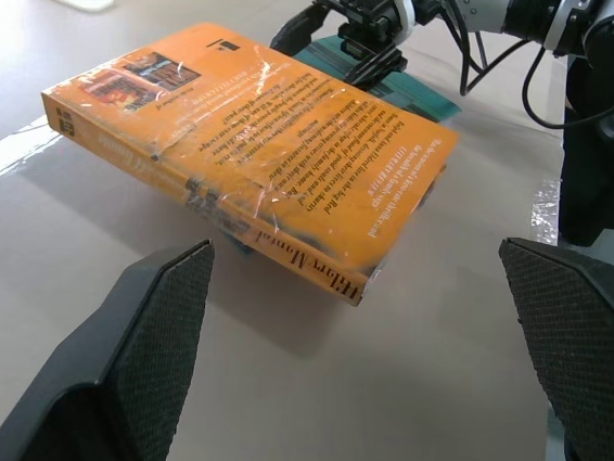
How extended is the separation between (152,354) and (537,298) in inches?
2.91

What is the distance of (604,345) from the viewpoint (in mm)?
66

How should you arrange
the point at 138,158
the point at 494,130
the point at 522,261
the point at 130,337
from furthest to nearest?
the point at 494,130 → the point at 138,158 → the point at 522,261 → the point at 130,337

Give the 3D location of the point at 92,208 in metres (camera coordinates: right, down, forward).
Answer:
(-0.135, -0.014, 0.272)

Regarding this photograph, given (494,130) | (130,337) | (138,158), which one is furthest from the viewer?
(494,130)

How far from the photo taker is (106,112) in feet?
0.816

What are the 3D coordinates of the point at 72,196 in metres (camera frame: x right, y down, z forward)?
(-0.151, -0.022, 0.276)

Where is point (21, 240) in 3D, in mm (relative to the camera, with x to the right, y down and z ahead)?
(-166, 6, 250)

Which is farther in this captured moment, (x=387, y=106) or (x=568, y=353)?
(x=387, y=106)

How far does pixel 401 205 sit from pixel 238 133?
0.344 ft

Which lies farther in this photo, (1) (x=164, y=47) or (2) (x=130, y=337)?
(1) (x=164, y=47)

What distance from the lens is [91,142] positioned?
0.254m

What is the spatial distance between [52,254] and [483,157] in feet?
1.140

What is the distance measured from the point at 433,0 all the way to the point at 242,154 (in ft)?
0.843

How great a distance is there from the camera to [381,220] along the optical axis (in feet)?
0.737

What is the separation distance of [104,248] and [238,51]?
0.172 m

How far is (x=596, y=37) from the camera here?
32.0cm

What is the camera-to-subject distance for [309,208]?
0.223 m

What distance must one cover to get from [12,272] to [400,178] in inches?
8.81

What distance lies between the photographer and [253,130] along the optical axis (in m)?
0.259

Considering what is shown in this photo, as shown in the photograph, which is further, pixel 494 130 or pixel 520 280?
pixel 494 130

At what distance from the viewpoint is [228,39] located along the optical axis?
1.073 feet

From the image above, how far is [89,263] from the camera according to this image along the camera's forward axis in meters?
0.247
